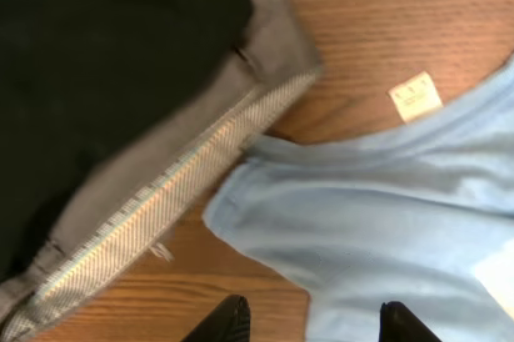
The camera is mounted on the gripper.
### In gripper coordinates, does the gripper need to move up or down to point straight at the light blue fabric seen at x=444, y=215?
down

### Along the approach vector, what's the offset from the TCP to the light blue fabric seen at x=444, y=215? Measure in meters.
0.157 meters

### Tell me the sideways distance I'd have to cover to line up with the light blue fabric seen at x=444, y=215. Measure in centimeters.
8.4 centimeters right

